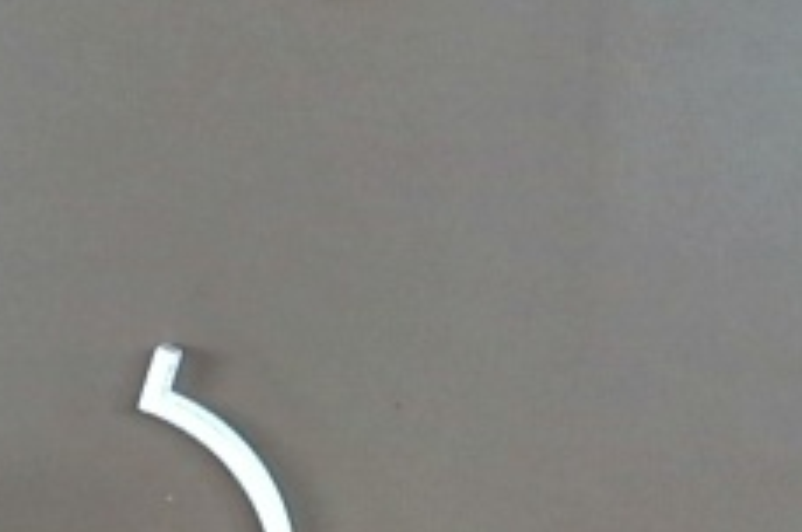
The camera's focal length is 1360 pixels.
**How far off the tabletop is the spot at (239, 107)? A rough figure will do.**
About 0.00 metres.

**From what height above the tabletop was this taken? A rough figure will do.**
About 0.54 metres.

